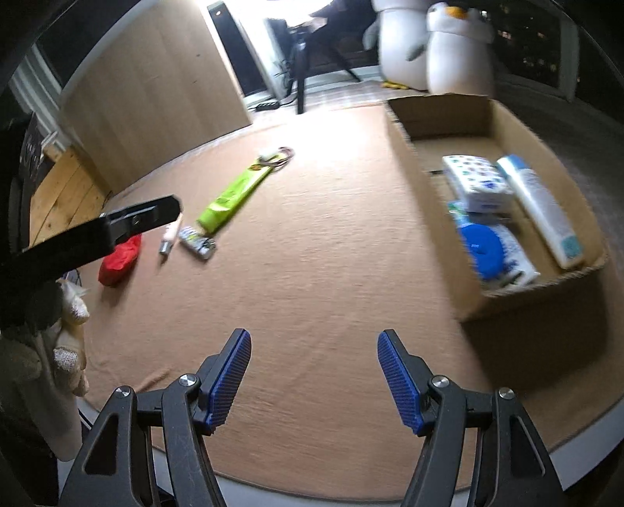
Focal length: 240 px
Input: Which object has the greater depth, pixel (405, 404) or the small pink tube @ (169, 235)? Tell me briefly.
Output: I'd go with the small pink tube @ (169, 235).
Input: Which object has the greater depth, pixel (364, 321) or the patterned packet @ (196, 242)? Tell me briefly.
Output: I'd go with the patterned packet @ (196, 242).
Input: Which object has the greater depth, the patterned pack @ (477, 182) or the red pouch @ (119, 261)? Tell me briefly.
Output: I'd go with the red pouch.
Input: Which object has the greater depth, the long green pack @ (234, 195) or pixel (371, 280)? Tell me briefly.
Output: I'd go with the long green pack @ (234, 195).
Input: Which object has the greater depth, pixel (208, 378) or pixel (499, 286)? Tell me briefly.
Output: I'd go with pixel (499, 286).
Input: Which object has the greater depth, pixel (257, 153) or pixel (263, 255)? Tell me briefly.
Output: I'd go with pixel (257, 153).
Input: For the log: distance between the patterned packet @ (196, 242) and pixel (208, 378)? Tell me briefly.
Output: Around 24.4 cm.
